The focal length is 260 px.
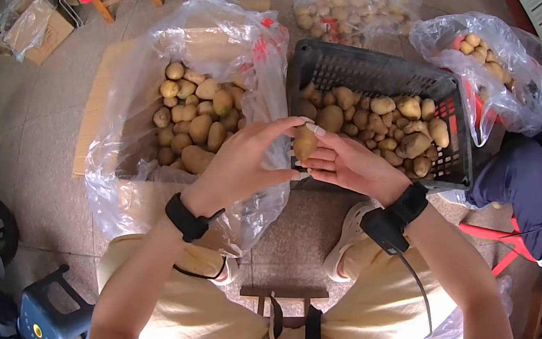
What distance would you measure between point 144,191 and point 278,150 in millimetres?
276

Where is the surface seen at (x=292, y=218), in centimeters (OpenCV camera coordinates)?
(6.4, 14.9, 79.3)

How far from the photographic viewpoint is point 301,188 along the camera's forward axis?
0.81m

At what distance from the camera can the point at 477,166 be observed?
0.88m

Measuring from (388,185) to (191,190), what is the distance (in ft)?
0.79

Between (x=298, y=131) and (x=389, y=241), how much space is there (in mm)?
184

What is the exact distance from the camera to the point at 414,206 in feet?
0.95

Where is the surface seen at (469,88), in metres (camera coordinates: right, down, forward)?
(0.538, -0.248, 0.552)

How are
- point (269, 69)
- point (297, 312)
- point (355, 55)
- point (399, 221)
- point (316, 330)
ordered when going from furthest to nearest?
point (297, 312) > point (355, 55) > point (269, 69) > point (316, 330) > point (399, 221)

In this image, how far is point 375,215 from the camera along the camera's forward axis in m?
0.30

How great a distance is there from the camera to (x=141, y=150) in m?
0.58

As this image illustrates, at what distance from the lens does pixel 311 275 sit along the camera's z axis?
0.76 metres

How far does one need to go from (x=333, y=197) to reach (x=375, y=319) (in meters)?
0.49

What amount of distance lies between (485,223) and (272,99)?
3.234 ft

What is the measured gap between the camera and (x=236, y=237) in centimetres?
48.3

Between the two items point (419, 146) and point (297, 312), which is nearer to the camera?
point (419, 146)

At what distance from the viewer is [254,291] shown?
74.2cm

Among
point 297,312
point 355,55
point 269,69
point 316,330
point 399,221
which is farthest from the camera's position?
point 297,312

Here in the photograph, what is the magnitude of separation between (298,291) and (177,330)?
510 millimetres

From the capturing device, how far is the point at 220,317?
0.38 m

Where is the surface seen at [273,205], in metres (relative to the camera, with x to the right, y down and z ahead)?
(0.004, 0.065, 0.475)

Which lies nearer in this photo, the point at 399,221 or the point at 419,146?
the point at 399,221
